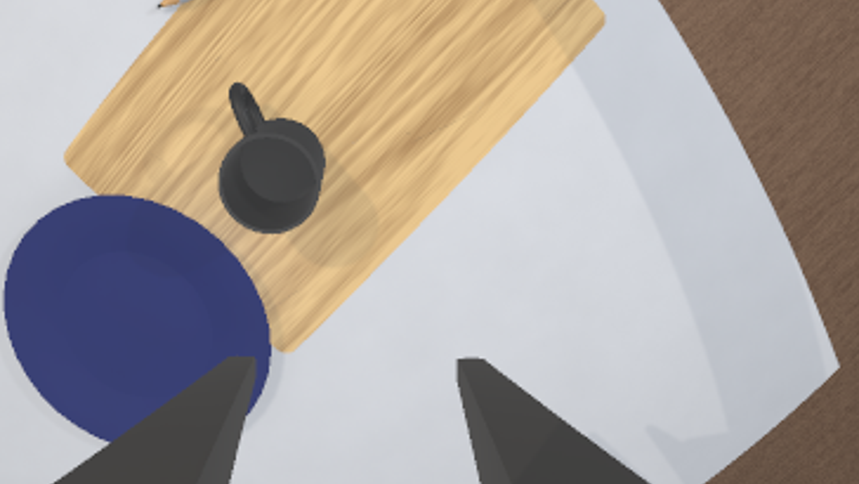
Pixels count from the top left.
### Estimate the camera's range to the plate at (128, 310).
51.7 cm from the camera.

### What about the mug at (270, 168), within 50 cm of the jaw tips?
yes

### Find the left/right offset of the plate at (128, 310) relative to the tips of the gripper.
Roughly 20.1 cm left for the plate at (128, 310).

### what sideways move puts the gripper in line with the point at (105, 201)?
Roughly 20.6 cm left for the point at (105, 201).

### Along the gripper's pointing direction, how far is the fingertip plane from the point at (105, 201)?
Roughly 35.6 cm ahead of the tips.

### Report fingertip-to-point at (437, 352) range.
roughly 43.0 cm

